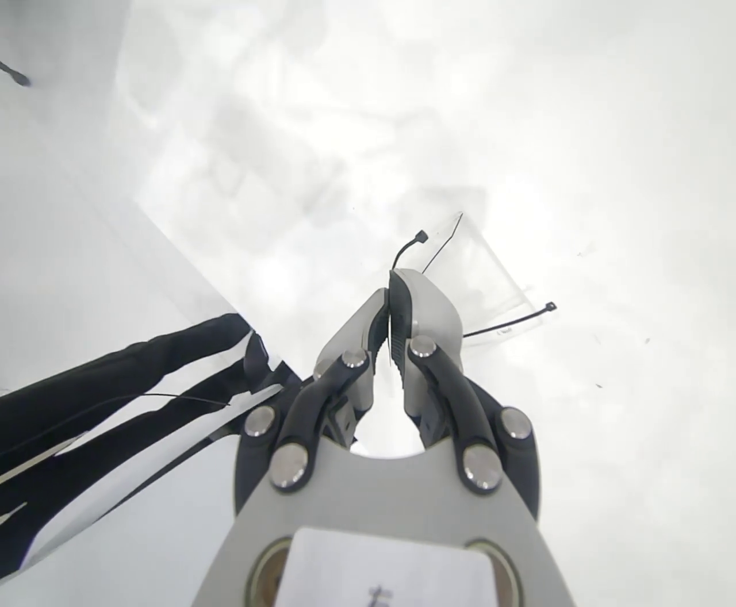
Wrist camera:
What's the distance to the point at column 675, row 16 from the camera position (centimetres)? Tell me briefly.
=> 14 centimetres.
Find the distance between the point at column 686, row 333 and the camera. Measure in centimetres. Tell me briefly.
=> It's 17 centimetres away.
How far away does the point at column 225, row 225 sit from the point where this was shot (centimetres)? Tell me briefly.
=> Close to 28 centimetres.
